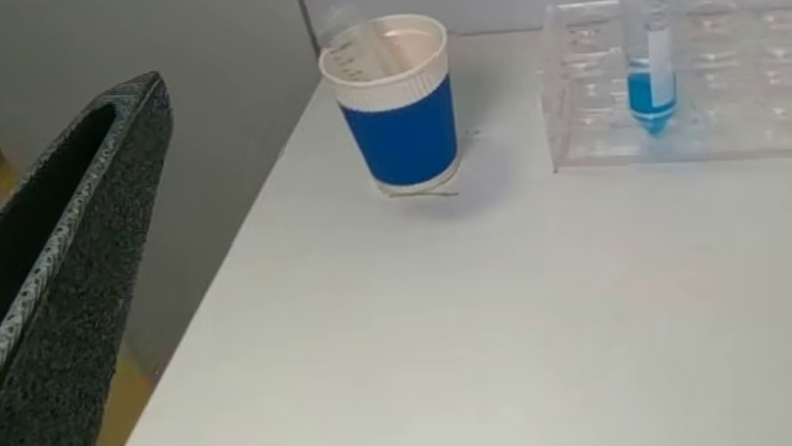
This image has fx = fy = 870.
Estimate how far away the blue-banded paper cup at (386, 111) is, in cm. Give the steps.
Actual size ~ 6.7 cm
Opposite edges: (350, 129), (449, 81)
Apparent size = sqrt((449 - 350)**2 + (129 - 81)**2) = 110 px
Distance = focal length * actual size / apparent size = 870 * 6.7 / 110 = 53.0 cm
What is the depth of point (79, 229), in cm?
9.0
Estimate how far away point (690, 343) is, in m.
0.413
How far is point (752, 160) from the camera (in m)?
0.515
